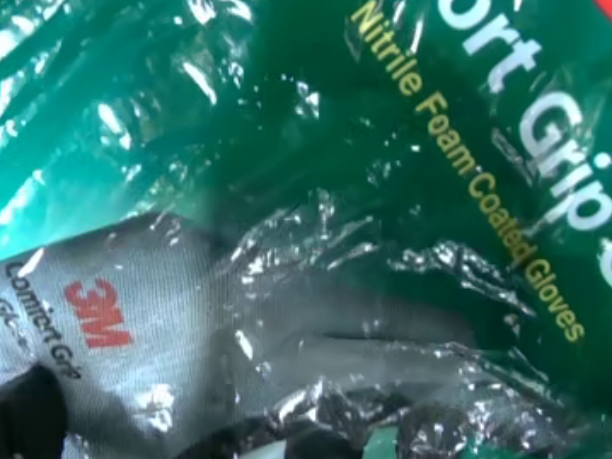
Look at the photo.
* **the surface at (x=488, y=220) z-depth:** 8.6 centimeters
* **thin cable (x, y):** can't see any thin cable
* **lens-to-surface at (x=467, y=62) distance:** 7.7 centimeters
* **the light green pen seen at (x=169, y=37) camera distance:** no light green pen visible
